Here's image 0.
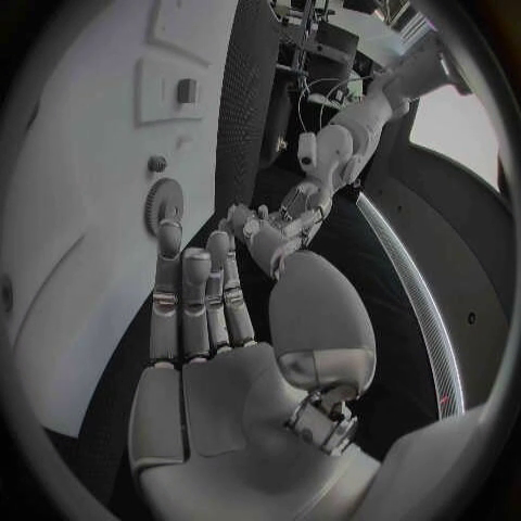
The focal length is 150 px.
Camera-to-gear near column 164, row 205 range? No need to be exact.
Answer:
14 cm
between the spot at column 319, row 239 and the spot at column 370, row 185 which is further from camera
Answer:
the spot at column 370, row 185
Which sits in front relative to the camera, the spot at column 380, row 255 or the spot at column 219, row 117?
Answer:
the spot at column 219, row 117
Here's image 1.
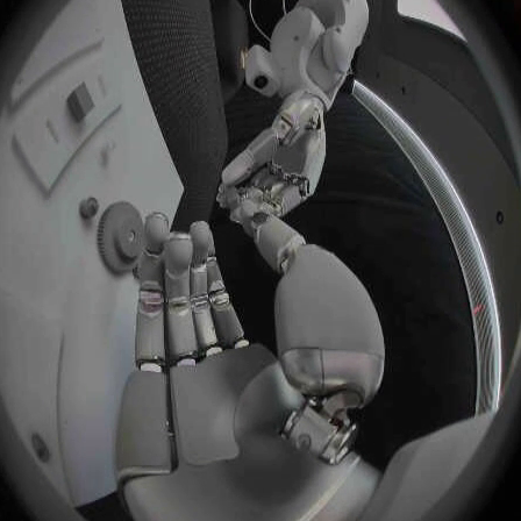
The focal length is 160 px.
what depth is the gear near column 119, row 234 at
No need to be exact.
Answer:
11 cm
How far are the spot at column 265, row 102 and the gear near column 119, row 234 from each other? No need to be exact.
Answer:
187 cm
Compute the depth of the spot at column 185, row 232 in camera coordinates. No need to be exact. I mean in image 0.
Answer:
22 cm
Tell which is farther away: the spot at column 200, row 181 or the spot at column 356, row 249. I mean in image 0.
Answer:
the spot at column 356, row 249
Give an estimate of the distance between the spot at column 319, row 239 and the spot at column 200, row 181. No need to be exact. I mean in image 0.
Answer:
119 cm
